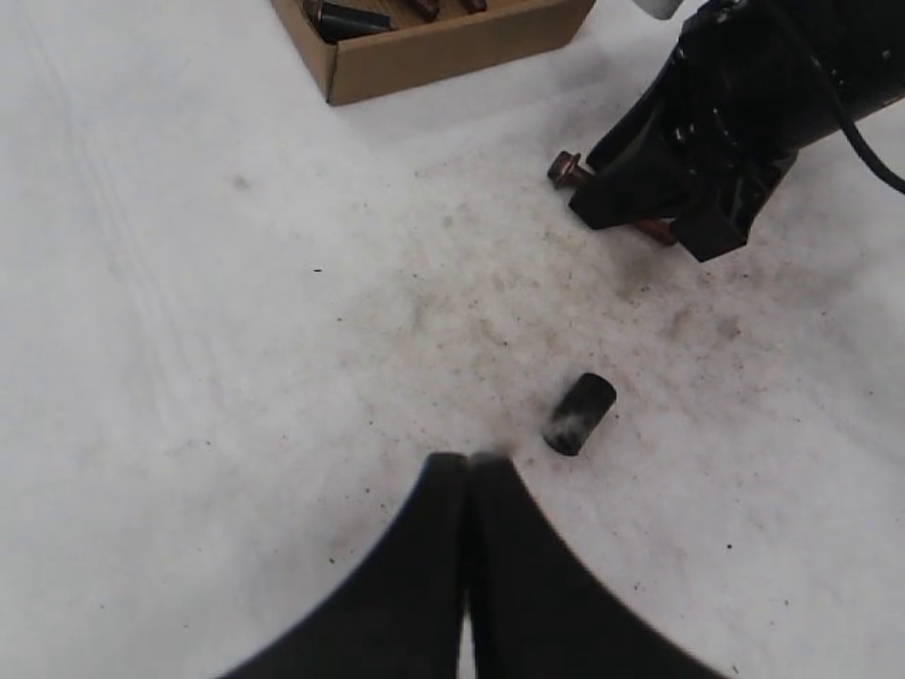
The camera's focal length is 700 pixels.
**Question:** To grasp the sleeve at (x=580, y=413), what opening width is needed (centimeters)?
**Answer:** 1.8 centimeters

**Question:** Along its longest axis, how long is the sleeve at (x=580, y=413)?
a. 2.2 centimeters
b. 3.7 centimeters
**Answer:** b

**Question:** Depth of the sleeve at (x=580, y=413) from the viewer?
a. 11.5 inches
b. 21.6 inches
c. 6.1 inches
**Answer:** a

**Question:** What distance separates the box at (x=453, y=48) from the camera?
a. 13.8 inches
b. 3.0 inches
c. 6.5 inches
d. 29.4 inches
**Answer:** a

